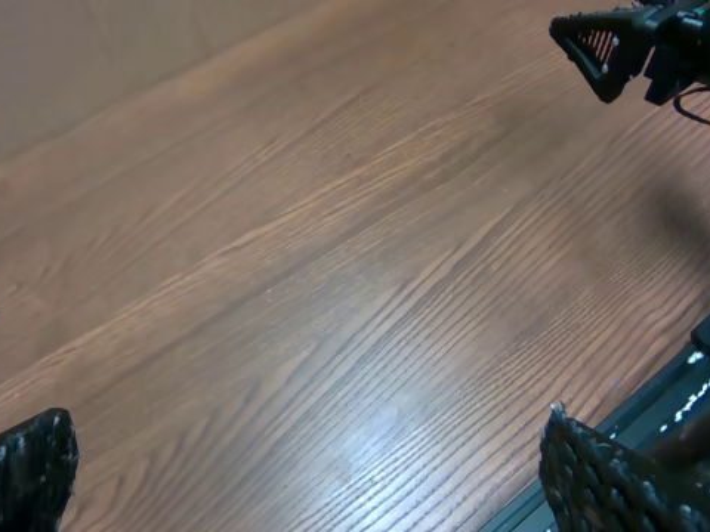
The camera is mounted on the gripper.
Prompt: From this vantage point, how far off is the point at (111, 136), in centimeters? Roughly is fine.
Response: About 67 centimeters.

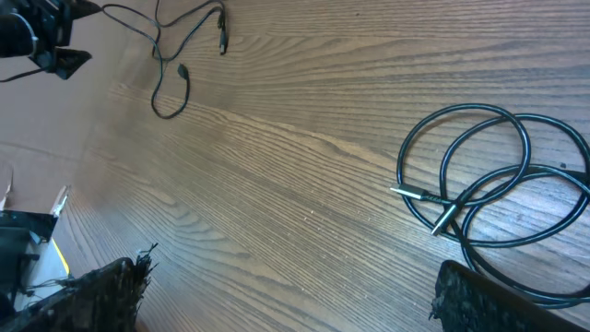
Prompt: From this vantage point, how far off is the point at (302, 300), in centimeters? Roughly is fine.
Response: About 31 centimeters.

